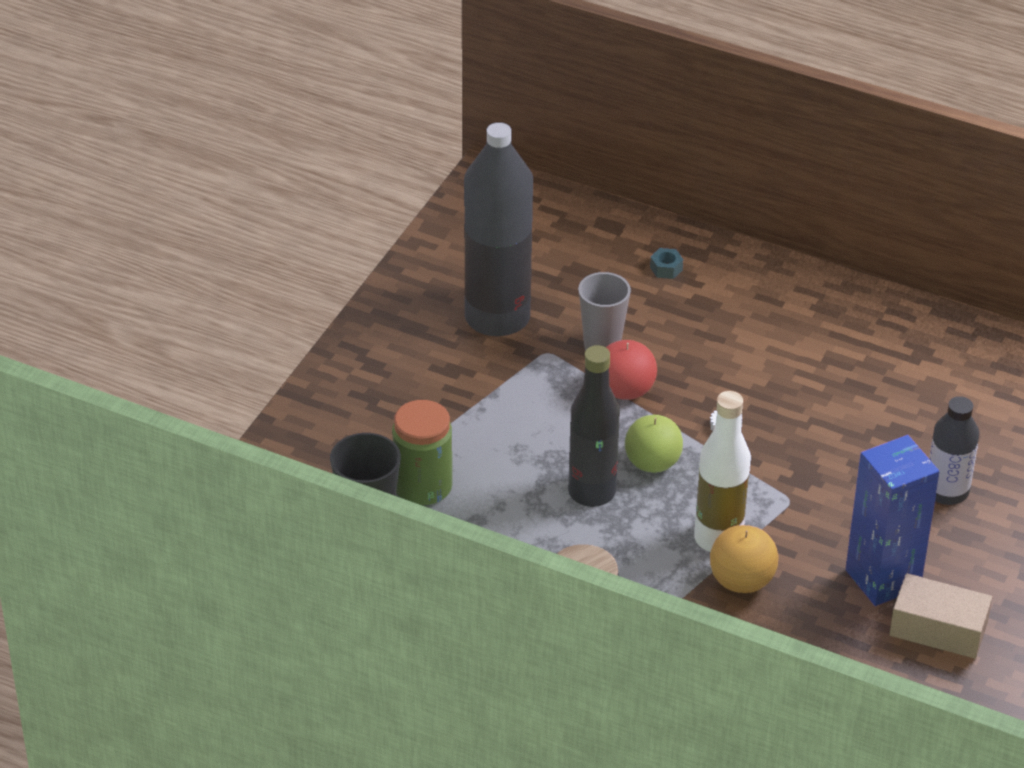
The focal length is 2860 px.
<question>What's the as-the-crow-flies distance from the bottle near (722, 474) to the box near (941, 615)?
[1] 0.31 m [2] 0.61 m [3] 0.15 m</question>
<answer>1</answer>
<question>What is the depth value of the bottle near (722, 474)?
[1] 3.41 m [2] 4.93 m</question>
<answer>1</answer>
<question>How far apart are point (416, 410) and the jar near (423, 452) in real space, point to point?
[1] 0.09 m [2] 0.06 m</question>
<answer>2</answer>
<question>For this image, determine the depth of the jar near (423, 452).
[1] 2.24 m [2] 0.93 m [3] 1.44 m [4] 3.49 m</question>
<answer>4</answer>
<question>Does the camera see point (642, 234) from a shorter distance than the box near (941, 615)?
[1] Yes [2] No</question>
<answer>2</answer>
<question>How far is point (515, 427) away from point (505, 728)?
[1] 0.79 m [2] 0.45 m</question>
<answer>1</answer>
